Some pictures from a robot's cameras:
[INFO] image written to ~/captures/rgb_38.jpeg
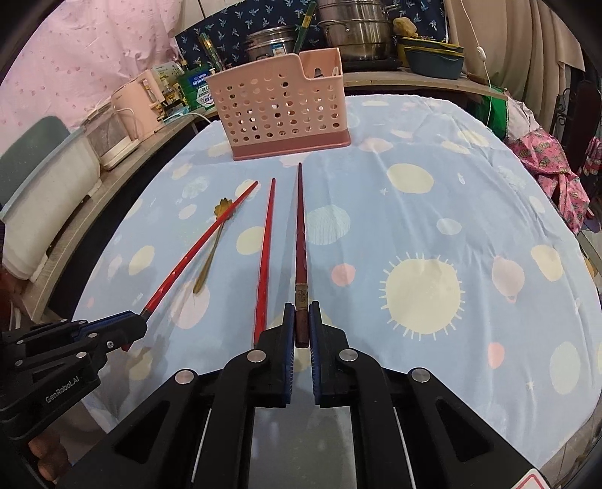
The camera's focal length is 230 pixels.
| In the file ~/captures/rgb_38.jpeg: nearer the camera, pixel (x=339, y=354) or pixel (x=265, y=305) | Pixel (x=339, y=354). |
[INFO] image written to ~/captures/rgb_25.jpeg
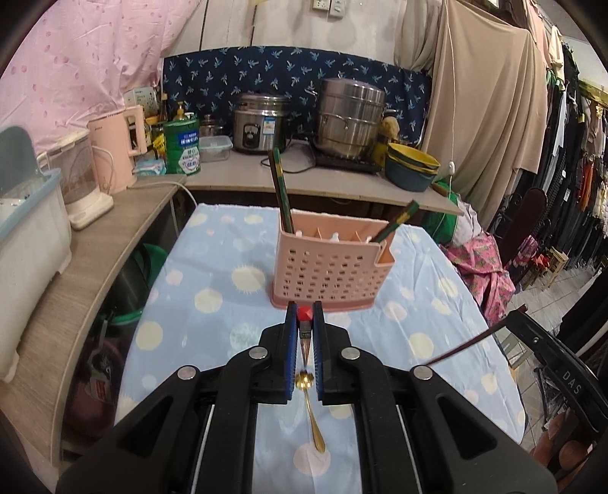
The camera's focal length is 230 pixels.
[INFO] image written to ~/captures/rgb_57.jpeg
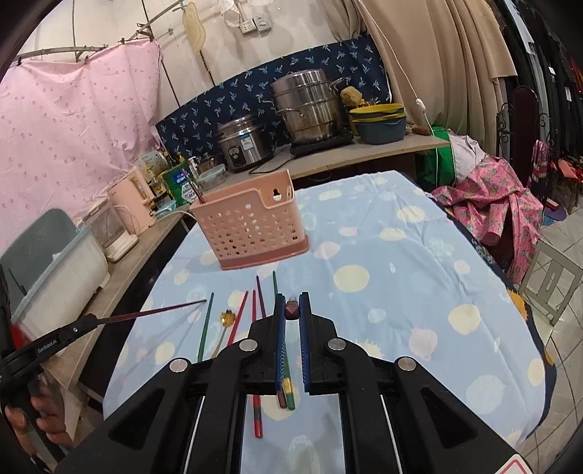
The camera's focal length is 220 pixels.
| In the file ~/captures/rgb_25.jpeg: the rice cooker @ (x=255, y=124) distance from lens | 824mm. |
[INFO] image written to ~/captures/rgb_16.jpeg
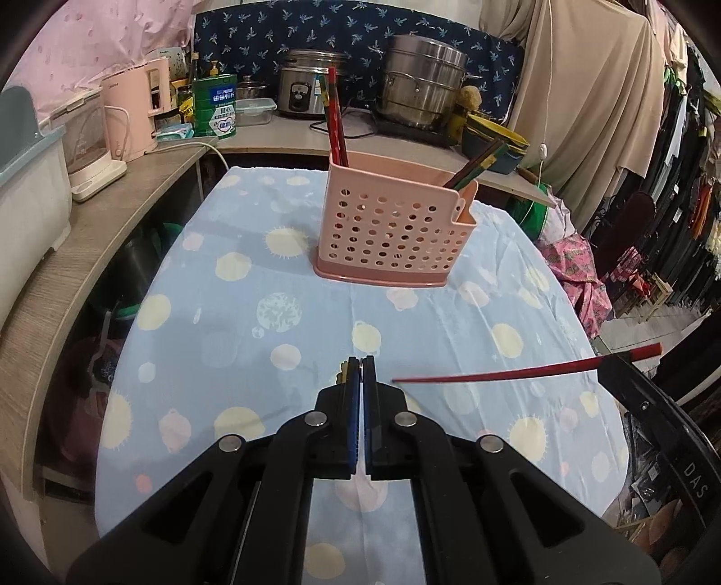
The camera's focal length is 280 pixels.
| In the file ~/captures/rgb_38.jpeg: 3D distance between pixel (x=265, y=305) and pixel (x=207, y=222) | 140mm. |
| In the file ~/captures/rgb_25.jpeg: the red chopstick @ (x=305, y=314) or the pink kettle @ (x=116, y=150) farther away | The pink kettle. |
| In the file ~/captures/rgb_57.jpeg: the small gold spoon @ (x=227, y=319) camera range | 333mm. |
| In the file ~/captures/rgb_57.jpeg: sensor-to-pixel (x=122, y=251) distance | 646mm. |
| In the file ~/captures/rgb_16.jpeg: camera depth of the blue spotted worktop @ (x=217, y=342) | 257mm. |
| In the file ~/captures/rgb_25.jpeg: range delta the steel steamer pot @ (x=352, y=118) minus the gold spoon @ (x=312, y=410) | 513mm. |
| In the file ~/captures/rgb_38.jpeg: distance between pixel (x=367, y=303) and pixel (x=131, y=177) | 585mm. |
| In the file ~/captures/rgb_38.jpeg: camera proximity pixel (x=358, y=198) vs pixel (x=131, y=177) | Pixel (x=358, y=198). |
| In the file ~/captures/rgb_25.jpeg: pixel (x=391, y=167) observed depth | 856mm. |
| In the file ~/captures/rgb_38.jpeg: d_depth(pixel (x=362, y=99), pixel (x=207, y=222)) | 195mm. |
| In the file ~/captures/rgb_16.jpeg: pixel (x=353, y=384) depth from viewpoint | 105mm. |
